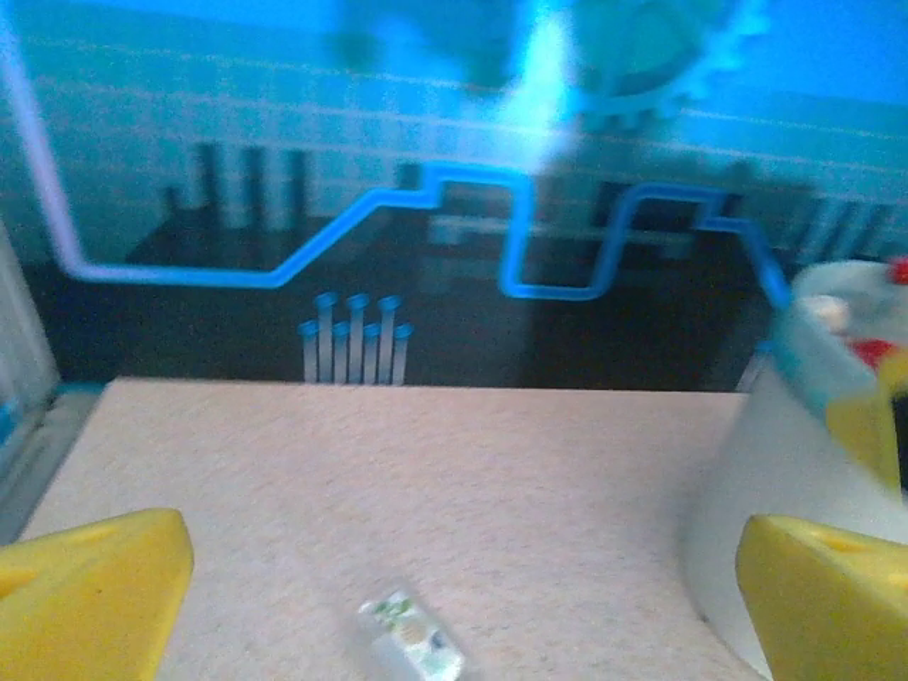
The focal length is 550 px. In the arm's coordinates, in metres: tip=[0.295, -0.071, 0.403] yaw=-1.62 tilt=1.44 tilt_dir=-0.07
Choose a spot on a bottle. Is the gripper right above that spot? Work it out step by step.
Bottle: at (412, 646)
Where the gripper would land: below the picture
Error right in the picture ≈ 0.016 m
Error up in the picture ≈ 0.147 m
Picture right, in the arm's axes = (cos(yaw), sin(yaw)) = (cos(-1.62), sin(-1.62)) = (-0.049, -0.999)
Picture up, in the arm's axes = (-sin(yaw), cos(yaw)) = (0.999, -0.049)
Move = error right × picture right + error up × picture up = 0.016 × (-0.049, -0.999) + 0.147 × (0.999, -0.049) = (0.146, -0.023) m
Goal = tip + move = (0.295, -0.071) + (0.146, -0.023) = (0.441, -0.094) m
Length of the move = √(0.146² + (-0.023)²) = 0.148 m
Lined up (within 0.02 m)? 0.148 ≥ 0.02, so no
